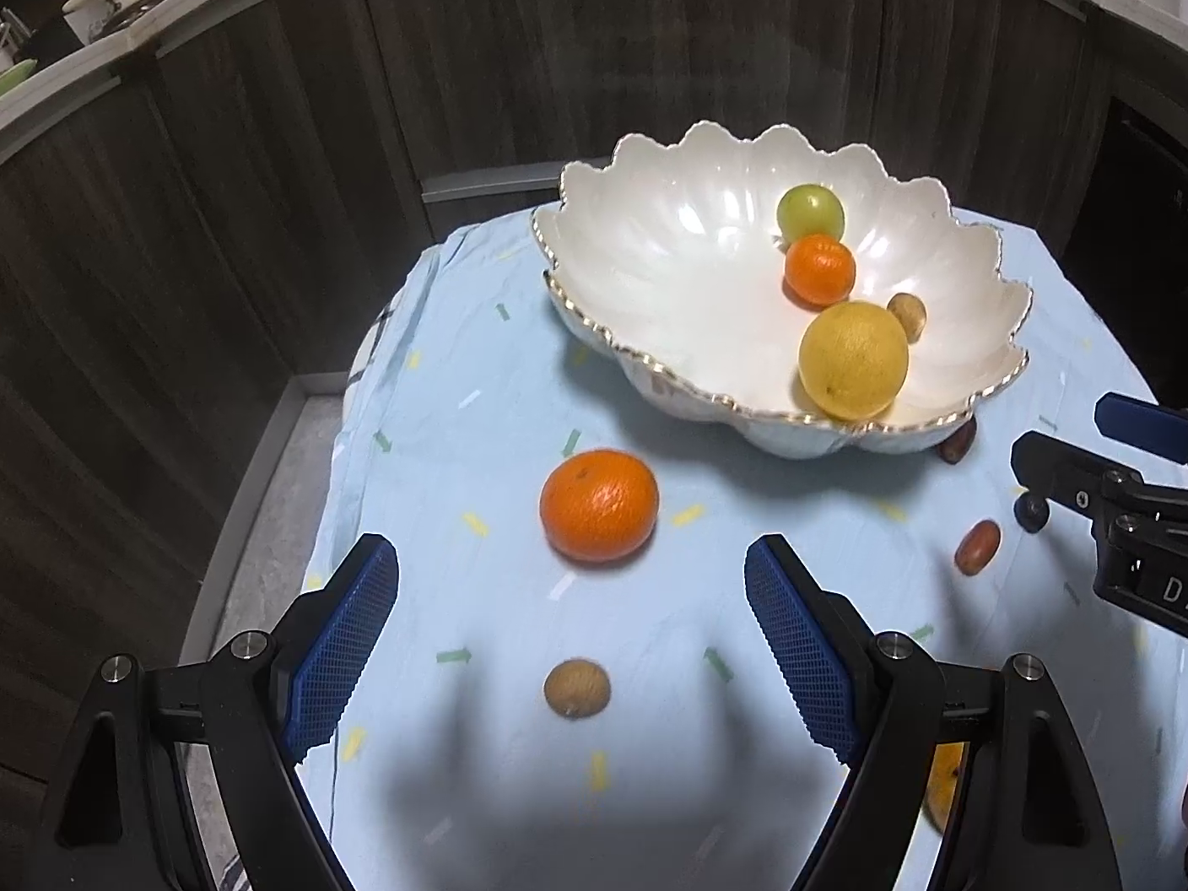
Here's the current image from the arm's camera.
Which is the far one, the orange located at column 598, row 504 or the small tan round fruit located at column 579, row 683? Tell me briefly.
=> The orange is the more distant one.
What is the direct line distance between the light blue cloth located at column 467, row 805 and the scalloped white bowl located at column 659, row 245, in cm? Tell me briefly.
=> approx 32.9 centimetres
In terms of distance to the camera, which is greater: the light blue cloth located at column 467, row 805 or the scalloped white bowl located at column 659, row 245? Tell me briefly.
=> It's the scalloped white bowl.
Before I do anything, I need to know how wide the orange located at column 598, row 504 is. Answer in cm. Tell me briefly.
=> roughly 4.5 centimetres
